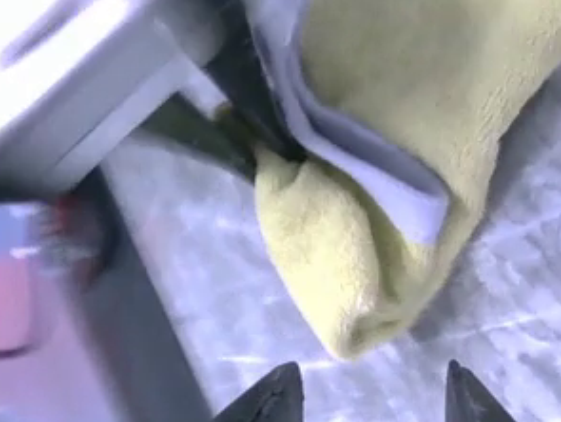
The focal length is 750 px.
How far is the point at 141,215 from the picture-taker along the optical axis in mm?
475

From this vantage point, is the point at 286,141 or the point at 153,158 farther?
the point at 153,158

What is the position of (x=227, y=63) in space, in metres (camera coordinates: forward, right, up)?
(0.238, -0.015, 0.044)

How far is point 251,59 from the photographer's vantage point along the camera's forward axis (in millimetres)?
243

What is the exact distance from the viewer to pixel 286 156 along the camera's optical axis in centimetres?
28.2

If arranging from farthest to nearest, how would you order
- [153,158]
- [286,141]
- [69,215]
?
1. [69,215]
2. [153,158]
3. [286,141]

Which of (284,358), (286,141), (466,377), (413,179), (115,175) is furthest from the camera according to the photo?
(115,175)

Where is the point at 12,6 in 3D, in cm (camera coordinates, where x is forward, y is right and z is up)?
(14.5, -4.7, 3.6)

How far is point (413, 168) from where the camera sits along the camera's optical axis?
0.816ft

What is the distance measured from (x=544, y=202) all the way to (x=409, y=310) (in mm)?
64

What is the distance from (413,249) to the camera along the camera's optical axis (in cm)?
24.6

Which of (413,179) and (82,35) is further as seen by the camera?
(413,179)

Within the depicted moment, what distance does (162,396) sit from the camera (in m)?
0.47

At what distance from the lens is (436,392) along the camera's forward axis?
10.55 inches

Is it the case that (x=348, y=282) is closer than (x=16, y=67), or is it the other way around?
(x=16, y=67)

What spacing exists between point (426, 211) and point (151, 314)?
276mm

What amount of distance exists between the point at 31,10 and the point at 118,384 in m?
0.41

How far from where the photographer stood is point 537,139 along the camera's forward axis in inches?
8.75

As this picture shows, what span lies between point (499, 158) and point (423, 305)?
60mm

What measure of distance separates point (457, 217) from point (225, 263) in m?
0.18

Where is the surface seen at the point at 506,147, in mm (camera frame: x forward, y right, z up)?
(233, 72, 20)

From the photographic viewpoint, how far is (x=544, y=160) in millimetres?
221

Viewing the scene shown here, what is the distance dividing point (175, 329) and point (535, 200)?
277 mm
